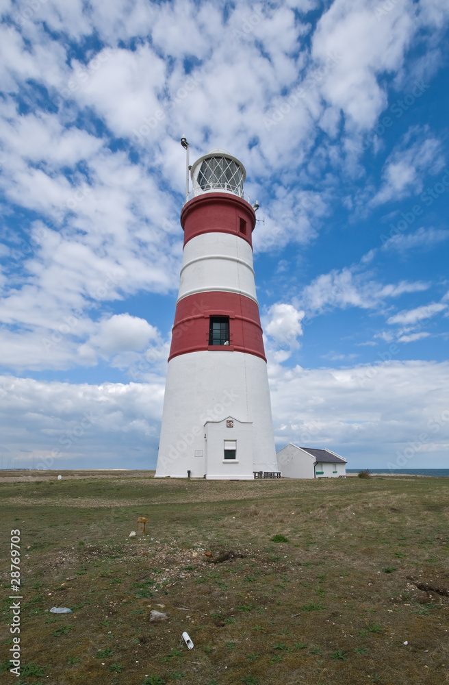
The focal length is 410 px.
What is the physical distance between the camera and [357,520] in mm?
12148

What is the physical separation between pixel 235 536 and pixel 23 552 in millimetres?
5179

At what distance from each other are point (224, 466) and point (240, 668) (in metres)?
20.0

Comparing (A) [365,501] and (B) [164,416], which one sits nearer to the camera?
(A) [365,501]

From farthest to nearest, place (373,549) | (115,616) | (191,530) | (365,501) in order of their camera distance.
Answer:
(365,501) → (191,530) → (373,549) → (115,616)

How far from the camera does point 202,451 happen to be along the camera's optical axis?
25344 millimetres

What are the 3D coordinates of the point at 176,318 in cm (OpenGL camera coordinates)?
(-351, 179, -2997)

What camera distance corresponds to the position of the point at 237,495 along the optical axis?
1827 centimetres

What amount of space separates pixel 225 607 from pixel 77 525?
7.66 meters

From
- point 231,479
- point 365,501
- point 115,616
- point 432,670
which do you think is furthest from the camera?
point 231,479

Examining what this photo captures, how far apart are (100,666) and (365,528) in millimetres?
8438

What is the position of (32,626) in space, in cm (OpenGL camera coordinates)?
(-284, -419, -600)

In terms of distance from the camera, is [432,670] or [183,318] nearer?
[432,670]

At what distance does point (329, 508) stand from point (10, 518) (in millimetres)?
10807

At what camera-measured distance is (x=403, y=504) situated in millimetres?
13953

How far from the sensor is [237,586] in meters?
7.46

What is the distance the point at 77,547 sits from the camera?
984cm

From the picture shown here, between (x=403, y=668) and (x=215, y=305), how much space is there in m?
24.4

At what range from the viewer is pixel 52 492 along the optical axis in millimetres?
20500

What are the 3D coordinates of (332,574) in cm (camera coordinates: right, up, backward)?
(212, -457, -800)

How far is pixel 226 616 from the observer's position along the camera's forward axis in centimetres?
629

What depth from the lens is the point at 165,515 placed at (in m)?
13.7

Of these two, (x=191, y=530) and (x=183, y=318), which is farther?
(x=183, y=318)
